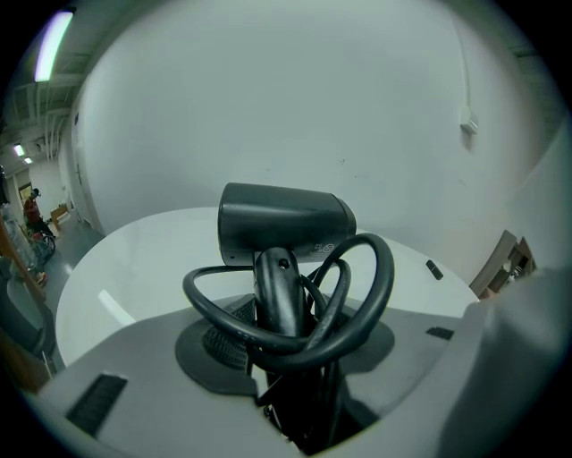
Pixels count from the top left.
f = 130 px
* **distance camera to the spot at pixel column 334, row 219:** 116 mm.
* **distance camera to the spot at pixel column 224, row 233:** 99 mm.
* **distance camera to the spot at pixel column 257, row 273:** 101 mm.
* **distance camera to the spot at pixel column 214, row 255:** 298 mm.
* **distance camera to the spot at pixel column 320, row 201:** 117 mm.
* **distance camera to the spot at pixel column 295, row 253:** 117 mm.
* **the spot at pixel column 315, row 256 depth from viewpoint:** 124 mm.
